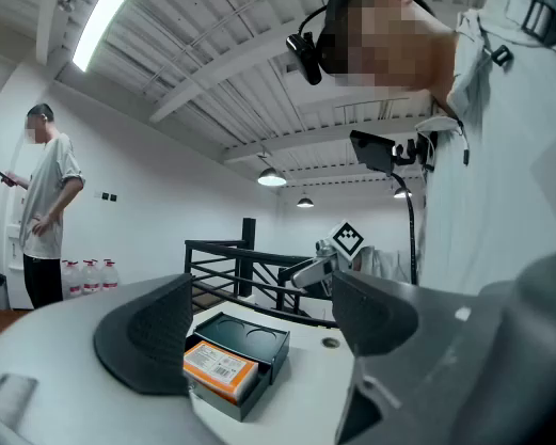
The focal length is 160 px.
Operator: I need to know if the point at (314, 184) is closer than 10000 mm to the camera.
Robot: yes
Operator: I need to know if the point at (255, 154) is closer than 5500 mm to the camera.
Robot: yes
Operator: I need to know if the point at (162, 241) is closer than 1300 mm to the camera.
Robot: no
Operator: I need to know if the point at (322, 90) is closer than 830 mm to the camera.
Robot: no
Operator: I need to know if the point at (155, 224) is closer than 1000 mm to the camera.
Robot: no
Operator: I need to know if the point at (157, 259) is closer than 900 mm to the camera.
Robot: no
